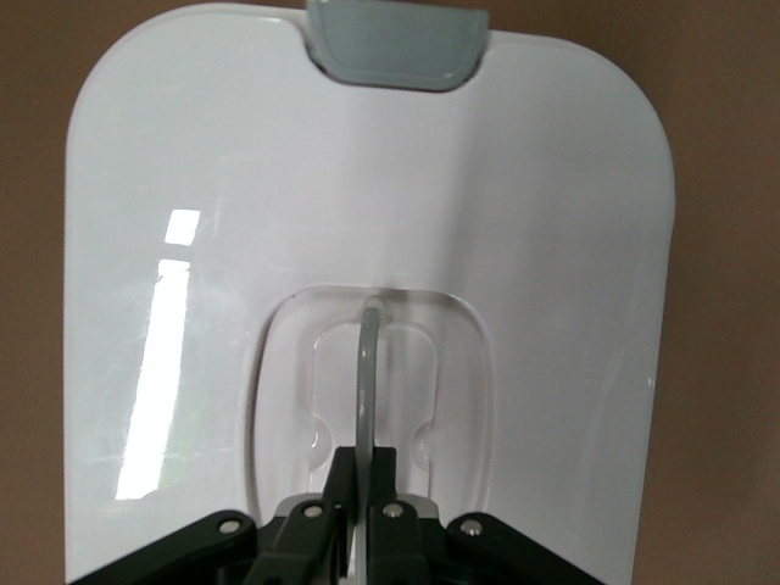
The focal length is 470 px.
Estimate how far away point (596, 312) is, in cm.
25.4
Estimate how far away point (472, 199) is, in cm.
23.5
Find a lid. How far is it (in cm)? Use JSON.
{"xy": [366, 183], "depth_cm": 23.0}
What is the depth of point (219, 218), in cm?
23.2
